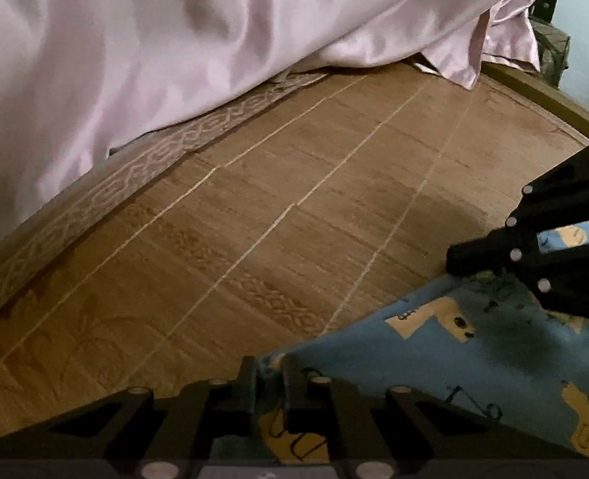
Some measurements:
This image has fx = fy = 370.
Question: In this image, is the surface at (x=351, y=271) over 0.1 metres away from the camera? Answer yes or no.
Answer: yes

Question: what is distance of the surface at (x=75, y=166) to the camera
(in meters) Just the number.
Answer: 0.25

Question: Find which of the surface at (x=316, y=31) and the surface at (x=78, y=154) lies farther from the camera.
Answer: surface at (x=316, y=31)

